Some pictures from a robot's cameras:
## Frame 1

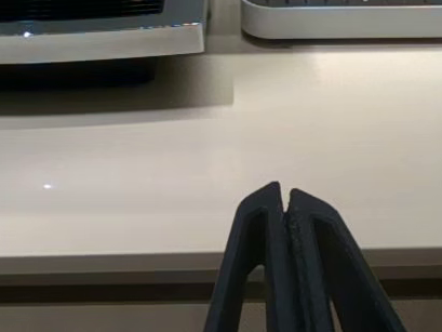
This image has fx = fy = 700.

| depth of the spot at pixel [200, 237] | 15.1 inches |
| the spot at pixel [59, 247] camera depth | 15.0 inches |
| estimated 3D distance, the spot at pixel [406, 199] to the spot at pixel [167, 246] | 5.5 inches |
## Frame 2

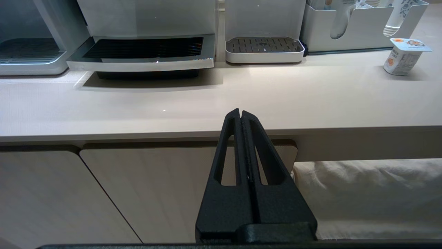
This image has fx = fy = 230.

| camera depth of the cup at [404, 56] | 18.4 inches |
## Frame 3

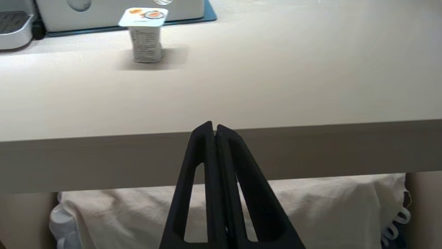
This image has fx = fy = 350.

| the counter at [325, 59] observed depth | 21.3 inches |
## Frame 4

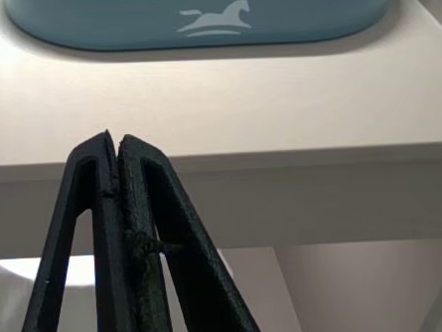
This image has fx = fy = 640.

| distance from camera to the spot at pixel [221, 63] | 20.3 inches |
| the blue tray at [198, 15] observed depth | 20.1 inches |
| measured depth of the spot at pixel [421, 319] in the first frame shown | 15.8 inches |
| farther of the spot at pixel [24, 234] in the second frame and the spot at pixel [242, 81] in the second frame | the spot at pixel [24, 234] in the second frame |
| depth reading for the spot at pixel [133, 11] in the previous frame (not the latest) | 20.4 inches |
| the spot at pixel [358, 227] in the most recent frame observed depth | 20.4 inches |
